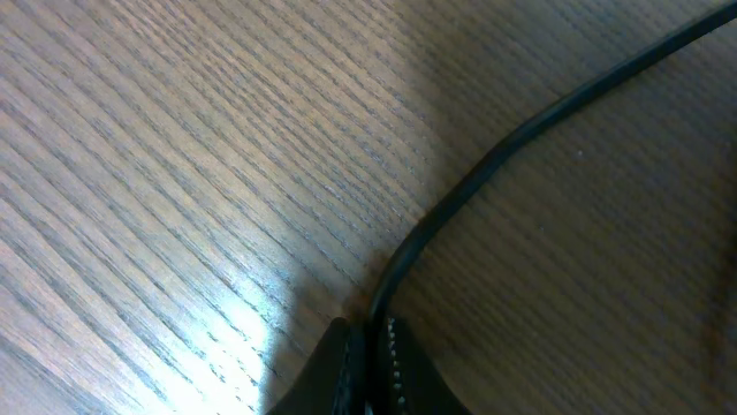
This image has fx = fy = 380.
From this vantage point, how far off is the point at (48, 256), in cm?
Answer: 10.0 cm
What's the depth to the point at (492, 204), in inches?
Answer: 3.9 in
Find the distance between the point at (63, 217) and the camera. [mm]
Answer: 101 mm
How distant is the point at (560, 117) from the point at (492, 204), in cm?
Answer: 3.0 cm
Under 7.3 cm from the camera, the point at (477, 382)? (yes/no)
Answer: No
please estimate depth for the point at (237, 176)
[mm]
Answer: 101 mm
